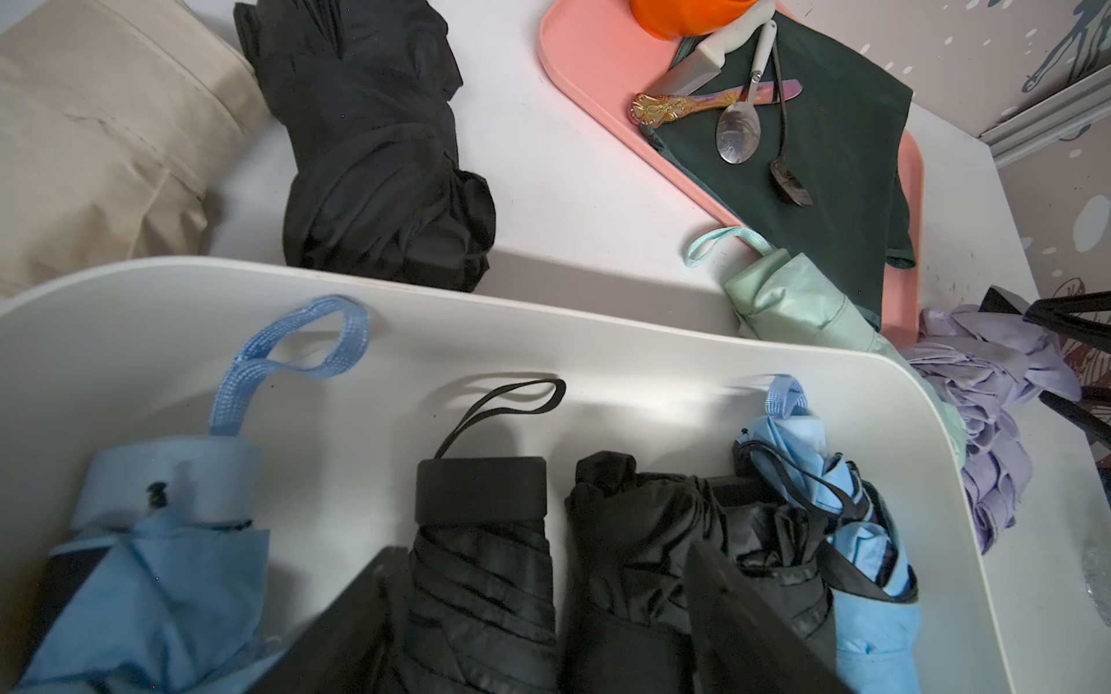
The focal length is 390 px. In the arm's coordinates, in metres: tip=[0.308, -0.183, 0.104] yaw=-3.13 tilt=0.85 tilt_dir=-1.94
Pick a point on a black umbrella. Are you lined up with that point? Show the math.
Black umbrella: pixel (481, 510)
Going straight down, the gripper lands at: (487, 526)
Offset right in the picture ~ -0.002 m
Offset up in the picture ~ 0.006 m
Picture right, in the arm's axes = (cos(yaw), sin(yaw)) = (cos(-3.13), sin(-3.13)) = (-1.000, -0.012)
Picture up, in the arm's axes = (-sin(yaw), cos(yaw)) = (0.012, -1.000)
Move = offset right * picture right + offset up * picture up = -0.002 * (-1.000, -0.012) + 0.006 * (0.012, -1.000) = (0.002, -0.006) m
New position = tip + move = (0.308, -0.183) + (0.002, -0.006) = (0.310, -0.189) m
Length of the move = sqrt(0.002**2 + (-0.006)**2) = 0.006 m
Lined up (within 0.02 m)? 0.006 < 0.02, so yes
